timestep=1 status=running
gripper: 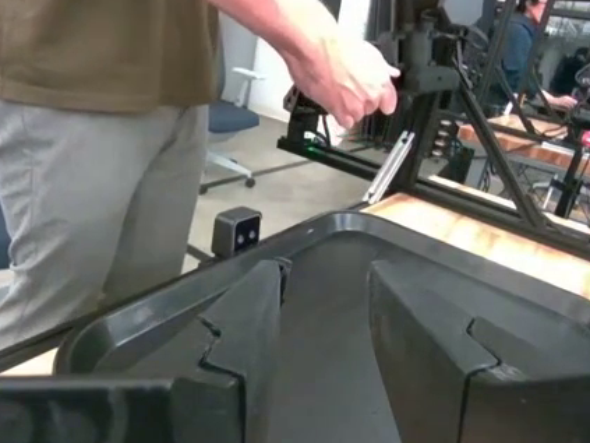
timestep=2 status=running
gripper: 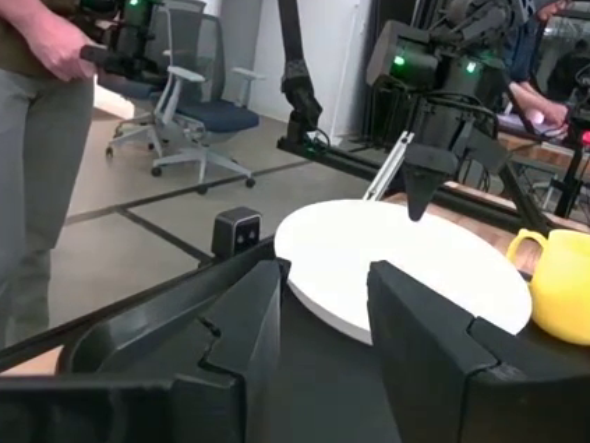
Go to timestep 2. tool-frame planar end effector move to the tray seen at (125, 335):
133mm left, 149mm down
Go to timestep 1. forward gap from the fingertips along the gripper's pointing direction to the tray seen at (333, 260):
362mm
